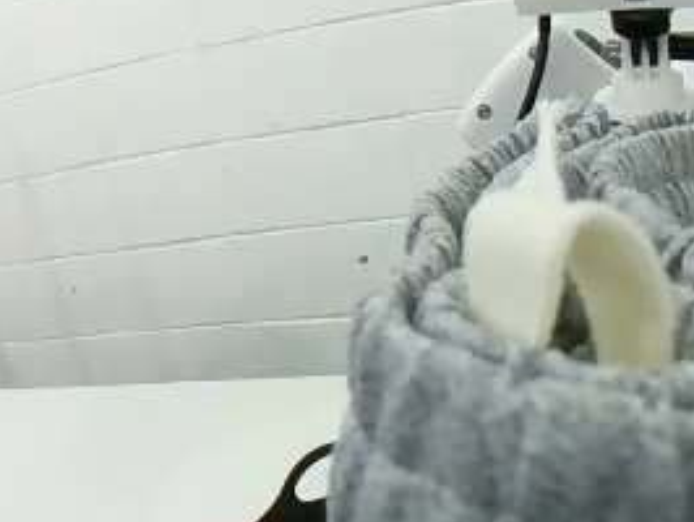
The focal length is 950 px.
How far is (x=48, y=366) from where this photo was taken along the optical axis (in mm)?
2122

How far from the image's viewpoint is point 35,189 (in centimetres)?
198.9

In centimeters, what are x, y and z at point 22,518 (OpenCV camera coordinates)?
(-45.8, 34.6, 123.0)

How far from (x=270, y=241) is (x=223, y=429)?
57.8 cm

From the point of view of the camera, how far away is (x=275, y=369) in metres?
1.96

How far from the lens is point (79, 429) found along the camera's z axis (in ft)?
4.85

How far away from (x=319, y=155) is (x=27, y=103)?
658mm

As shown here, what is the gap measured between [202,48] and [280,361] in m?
0.66

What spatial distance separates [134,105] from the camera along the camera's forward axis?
6.165 ft

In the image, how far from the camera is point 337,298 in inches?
73.98

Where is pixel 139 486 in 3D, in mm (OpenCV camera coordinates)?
(-290, 306, 1256)

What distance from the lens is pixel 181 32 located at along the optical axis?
1819 mm

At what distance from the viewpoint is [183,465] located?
128.6 cm

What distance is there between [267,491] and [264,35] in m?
0.95

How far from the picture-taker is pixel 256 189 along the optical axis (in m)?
1.86

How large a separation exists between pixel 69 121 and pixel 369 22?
0.67 metres

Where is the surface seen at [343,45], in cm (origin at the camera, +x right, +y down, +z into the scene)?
(-1.0, -40.7, 175.3)
